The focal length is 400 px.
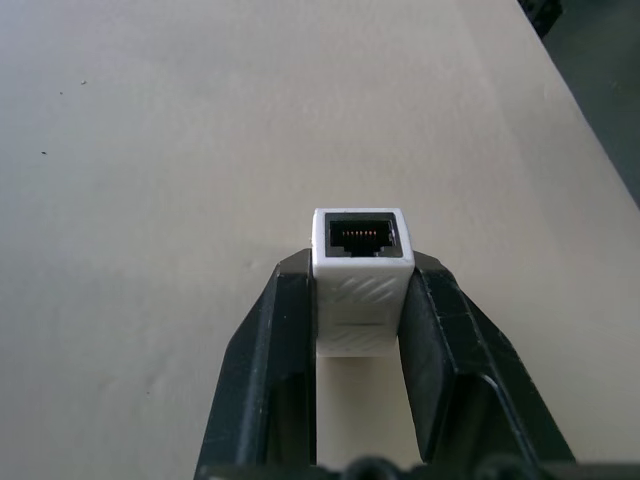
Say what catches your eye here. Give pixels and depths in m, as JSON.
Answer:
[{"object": "white coupler", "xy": [360, 271], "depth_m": 0.079}]

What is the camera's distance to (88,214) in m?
0.117

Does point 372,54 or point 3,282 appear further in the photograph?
point 372,54

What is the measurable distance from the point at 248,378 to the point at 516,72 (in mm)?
207

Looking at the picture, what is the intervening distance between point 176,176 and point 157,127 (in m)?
0.024

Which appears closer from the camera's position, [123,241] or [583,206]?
[123,241]

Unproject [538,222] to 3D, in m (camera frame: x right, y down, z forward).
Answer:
(0.078, -0.007, 0.139)

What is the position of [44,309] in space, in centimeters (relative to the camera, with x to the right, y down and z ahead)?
(-7.1, 1.8, 10.0)

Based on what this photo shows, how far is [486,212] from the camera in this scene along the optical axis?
0.138m

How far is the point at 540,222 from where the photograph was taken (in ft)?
0.458

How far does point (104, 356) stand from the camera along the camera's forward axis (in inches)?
3.78

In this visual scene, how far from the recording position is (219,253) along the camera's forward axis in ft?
0.379

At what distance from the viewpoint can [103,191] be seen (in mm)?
121

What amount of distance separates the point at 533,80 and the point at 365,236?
0.549ft

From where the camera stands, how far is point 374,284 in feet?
0.267

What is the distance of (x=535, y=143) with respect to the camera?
0.167 metres

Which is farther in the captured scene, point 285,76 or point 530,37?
point 530,37

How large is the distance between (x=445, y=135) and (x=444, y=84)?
3.7cm
